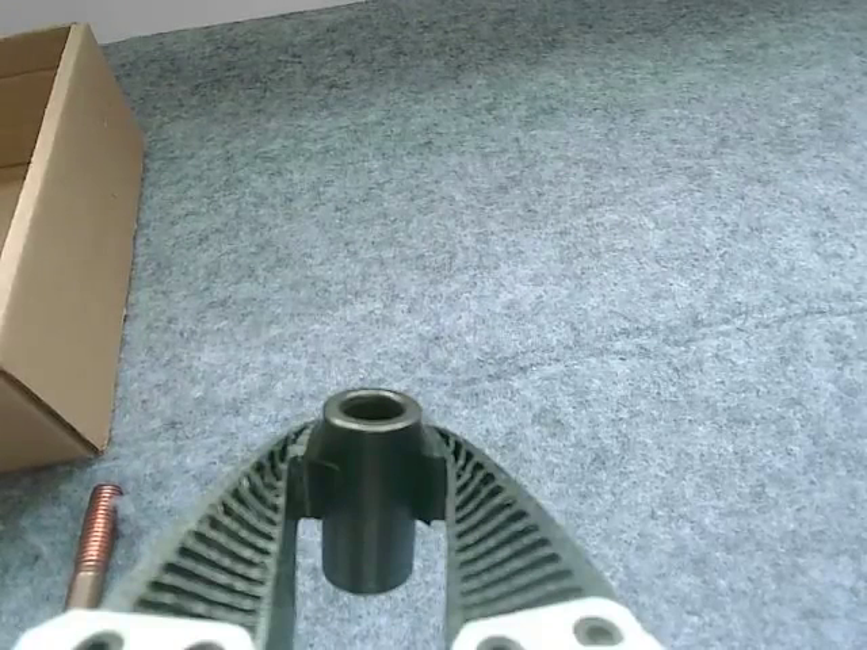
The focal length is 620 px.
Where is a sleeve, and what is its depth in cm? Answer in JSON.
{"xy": [369, 508], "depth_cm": 11.3}
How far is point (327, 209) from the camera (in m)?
0.288
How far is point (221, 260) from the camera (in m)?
0.273
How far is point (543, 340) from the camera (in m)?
0.237
